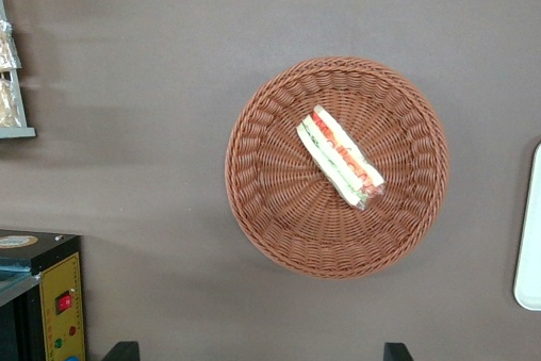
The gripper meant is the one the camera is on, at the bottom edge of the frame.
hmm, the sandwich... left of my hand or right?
Right
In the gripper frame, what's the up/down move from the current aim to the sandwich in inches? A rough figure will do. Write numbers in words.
Three inches up
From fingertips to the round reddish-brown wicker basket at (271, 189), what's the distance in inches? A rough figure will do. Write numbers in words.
Seventeen inches
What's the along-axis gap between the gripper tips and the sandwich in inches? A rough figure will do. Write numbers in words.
Fourteen inches
